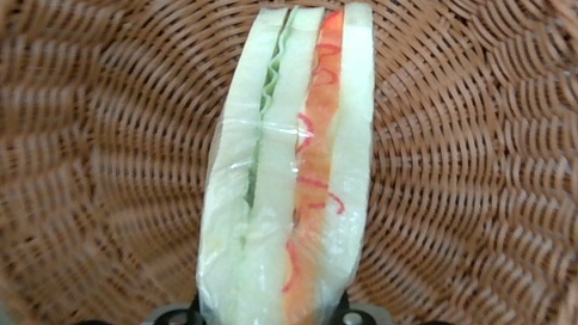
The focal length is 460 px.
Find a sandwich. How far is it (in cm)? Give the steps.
Pixel: (293, 189)
Edge pixels: (204, 201), (366, 217)
Apparent size = √((366 - 204)² + (217 - 201)²) = 163 px
Physical size ≈ 5.1 cm
Distance = focal length × physical size / apparent size = 460 × 5.1 / 163 = 14.4 cm
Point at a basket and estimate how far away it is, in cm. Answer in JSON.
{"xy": [489, 141], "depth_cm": 23.1}
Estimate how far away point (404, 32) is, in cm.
22.4
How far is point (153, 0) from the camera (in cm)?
22.8
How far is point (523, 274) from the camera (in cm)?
22.1
